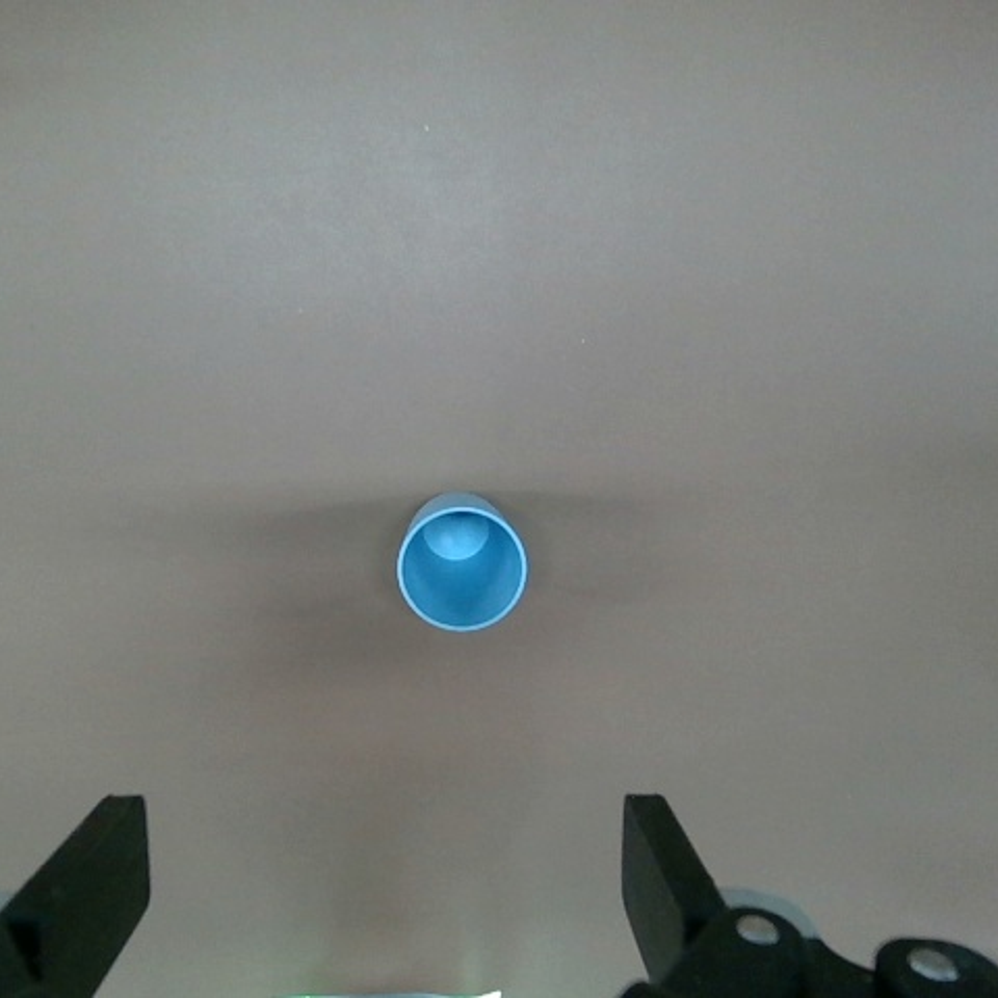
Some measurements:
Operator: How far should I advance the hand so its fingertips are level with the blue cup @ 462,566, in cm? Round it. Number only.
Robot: 41
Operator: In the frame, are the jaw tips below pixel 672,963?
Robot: no
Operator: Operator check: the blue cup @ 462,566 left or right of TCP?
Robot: right
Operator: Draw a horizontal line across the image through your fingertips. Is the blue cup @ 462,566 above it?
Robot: yes
